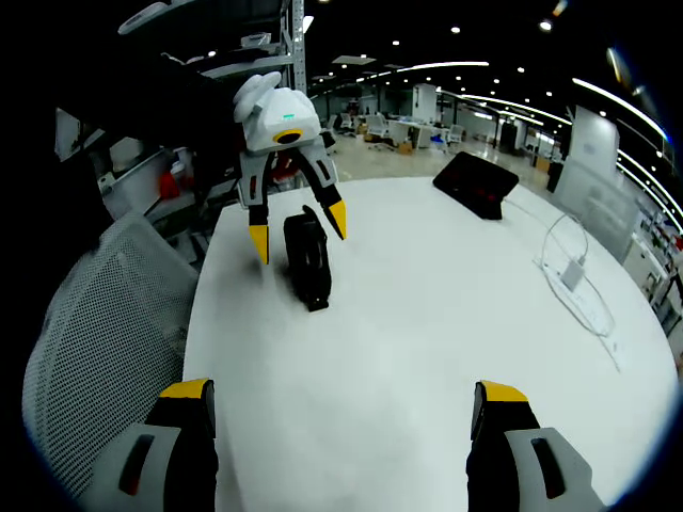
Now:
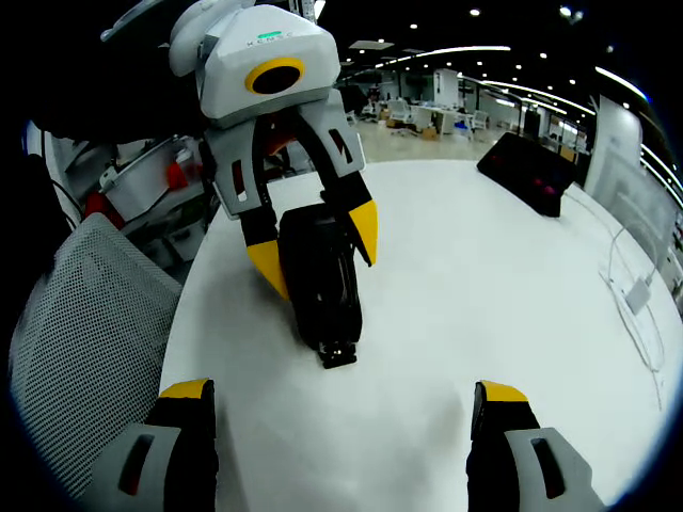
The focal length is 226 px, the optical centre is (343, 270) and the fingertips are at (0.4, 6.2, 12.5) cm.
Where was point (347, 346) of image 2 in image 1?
[322, 295]
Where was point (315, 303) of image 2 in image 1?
[304, 264]
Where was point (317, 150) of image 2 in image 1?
[309, 172]
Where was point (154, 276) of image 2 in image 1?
[177, 265]
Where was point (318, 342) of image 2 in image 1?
[305, 294]
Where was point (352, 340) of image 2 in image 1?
[325, 293]
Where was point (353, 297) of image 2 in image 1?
[326, 265]
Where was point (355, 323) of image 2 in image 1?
[327, 282]
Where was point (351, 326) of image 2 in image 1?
[327, 283]
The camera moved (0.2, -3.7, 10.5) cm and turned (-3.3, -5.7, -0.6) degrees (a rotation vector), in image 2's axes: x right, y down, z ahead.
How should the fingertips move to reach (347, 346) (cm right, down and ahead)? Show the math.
Same point in image 1: (322, 295)
Lens distortion: small
Without the rotation = (322, 295) rotated by (3.3, 5.7, 0.6) degrees = (344, 282)
Disparity in y = 282 - 346 = -64 px
Pixels from centre = 282 - 270 = 12 px
Depth = (focal length · move down - pixels from centre · move ahead) / disparity = (226 · (-3.7) - 12 · 10.5) / (-64) = (-836.2 - 126) / (-64) = -962.2 / (-64) = 15.0 cm
Right of the camera ≈ 0.3 cm
Down from the camera ≈ 5.2 cm
Offset = (right, down, depth) - fingertips = (0.3, 5.2, 15.0) - (0.4, 6.2, 12.5) = (-0.1, -1.0, 2.5) cm
Between the fingers? no
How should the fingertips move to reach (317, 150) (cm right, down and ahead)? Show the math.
Same point in image 1: (309, 172)
Lens distortion: too large to triangulate
Estimated depth ≈ 13.7 cm
Right of the camera ≈ -1.8 cm
Down from the camera ≈ -8.1 cm
Offset = (right, down, depth) - fingertips = (-1.8, -8.1, 13.7) - (0.4, 6.2, 12.5) = (-2.2, -14.3, 1.2) cm
Between the fingers? no
